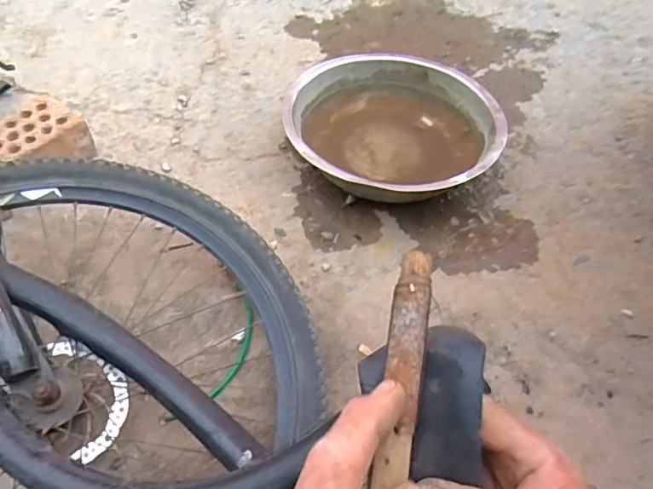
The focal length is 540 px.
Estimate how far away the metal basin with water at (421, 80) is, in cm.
96.6
